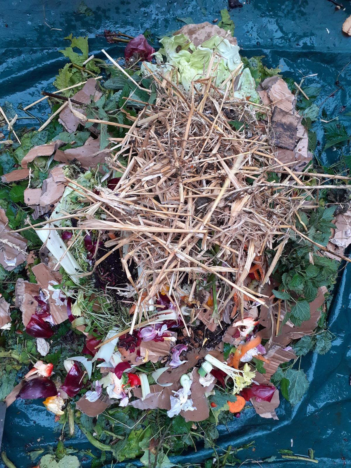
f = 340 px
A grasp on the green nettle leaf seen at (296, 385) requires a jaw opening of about 3.4 centimetres.
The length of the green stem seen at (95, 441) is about 7.6 centimetres.
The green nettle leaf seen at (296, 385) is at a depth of 57.4 centimetres.
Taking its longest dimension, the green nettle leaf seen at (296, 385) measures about 6.0 centimetres.
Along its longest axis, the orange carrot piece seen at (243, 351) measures 6.4 centimetres.
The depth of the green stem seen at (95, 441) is 59.5 centimetres.
